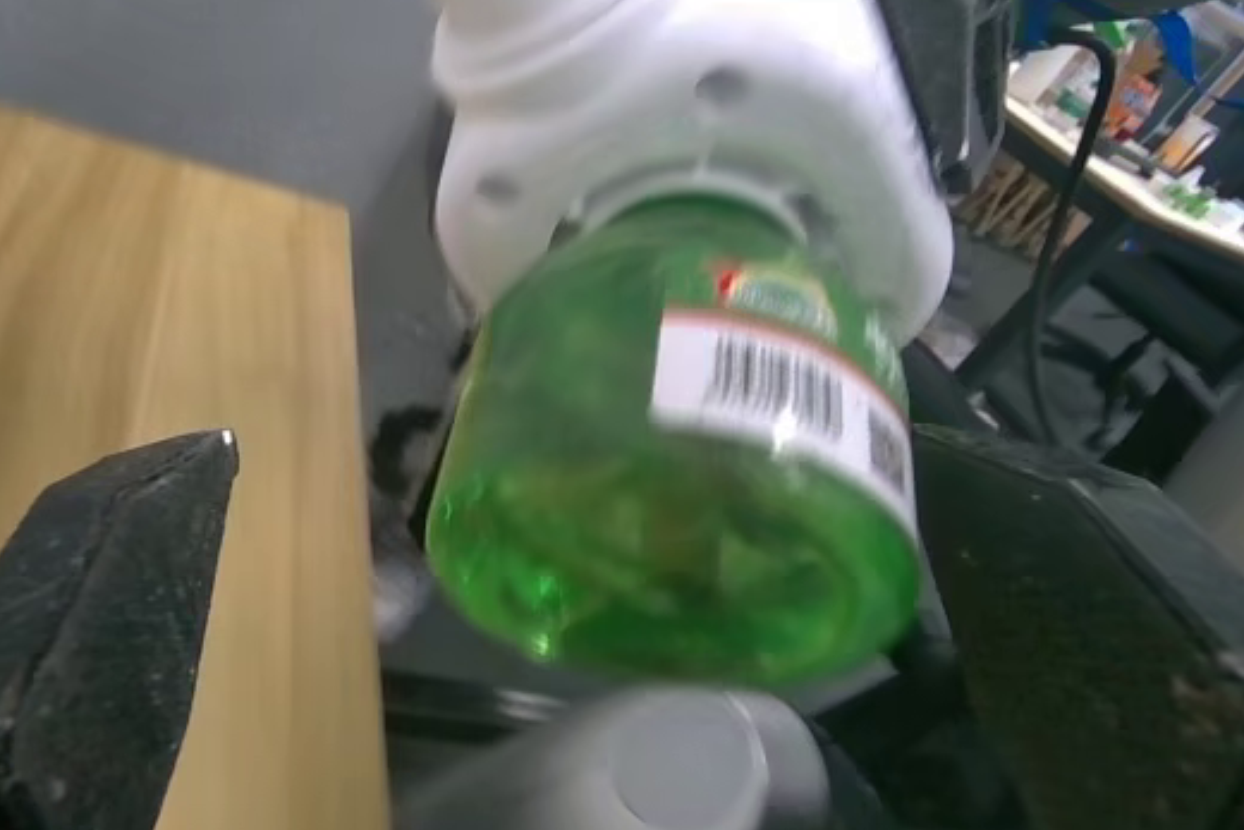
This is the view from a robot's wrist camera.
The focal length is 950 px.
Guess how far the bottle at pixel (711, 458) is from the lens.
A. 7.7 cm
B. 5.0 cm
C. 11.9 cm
A
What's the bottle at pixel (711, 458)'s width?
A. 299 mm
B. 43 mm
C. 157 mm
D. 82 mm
B
